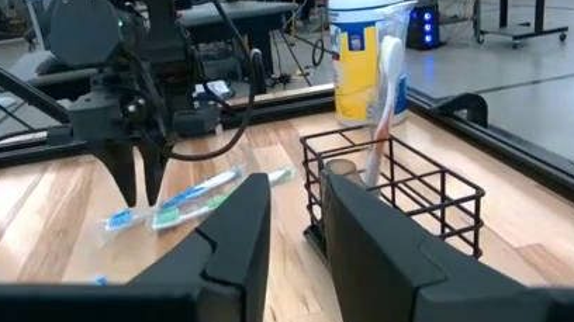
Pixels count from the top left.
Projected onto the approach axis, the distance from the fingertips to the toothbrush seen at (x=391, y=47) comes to 0.241m.
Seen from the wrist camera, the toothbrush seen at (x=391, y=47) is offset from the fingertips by 0.092m right.
